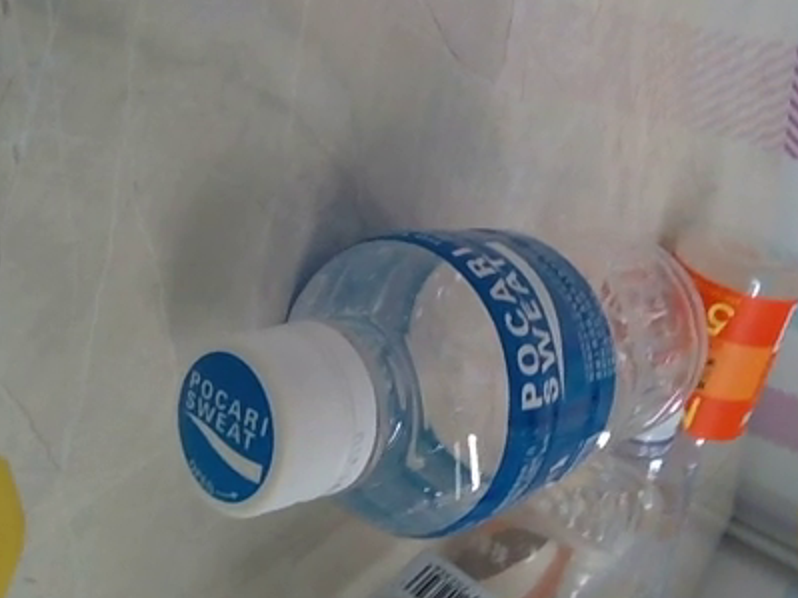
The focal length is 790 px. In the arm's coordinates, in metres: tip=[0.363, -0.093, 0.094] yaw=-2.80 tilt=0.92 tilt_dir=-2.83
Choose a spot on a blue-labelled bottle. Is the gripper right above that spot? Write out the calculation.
Blue-labelled bottle: at (441, 375)
Going straight down, the gripper lands at: (58, 285)
Offset right in the image ~ 0.043 m
Offset up in the image ~ -0.024 m
Image right, in the arm's axes = (cos(yaw), sin(yaw)) = (cos(-2.80), sin(-2.80)) = (-0.942, -0.335)
Image up, in the arm's axes = (-sin(yaw), cos(yaw)) = (0.335, -0.942)
Move = offset right * image right + offset up * image up = 0.043 * (-0.942, -0.335) + (-0.024) * (0.335, -0.942) = (-0.049, 0.008) m
New position = tip + move = (0.363, -0.093) + (-0.049, 0.008) = (0.314, -0.085) m
Distance to move = sqrt((-0.049)**2 + 0.008**2) = 0.050 m
Lined up (within 0.02 m)? 0.050 >= 0.02, so no
